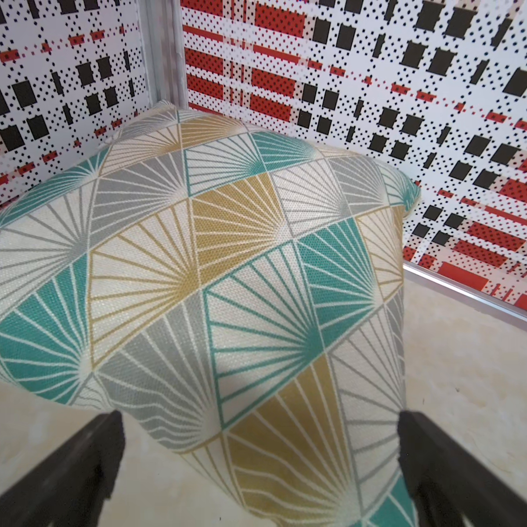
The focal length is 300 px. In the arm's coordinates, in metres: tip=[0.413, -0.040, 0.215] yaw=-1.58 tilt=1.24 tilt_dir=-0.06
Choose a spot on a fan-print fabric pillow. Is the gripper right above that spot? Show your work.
Fan-print fabric pillow: pixel (181, 288)
Spot straight below the gripper: (232, 487)
Offset right in the image ≈ -0.040 m
Offset up in the image ≈ 0.084 m
Image right, in the arm's axes = (cos(yaw), sin(yaw)) = (cos(-1.58), sin(-1.58)) = (-0.009, -1.000)
Image up, in the arm's axes = (-sin(yaw), cos(yaw)) = (1.000, -0.009)
Move = offset right × image right + offset up × image up = -0.040 × (-0.009, -1.000) + 0.084 × (1.000, -0.009) = (0.084, 0.039) m
Goal = tip + move = (0.413, -0.040) + (0.084, 0.039) = (0.497, -0.001) m
Length of the move = √(0.084² + 0.039²) = 0.093 m
Lined up (within 0.02 m)? 0.093 ≥ 0.02, so no
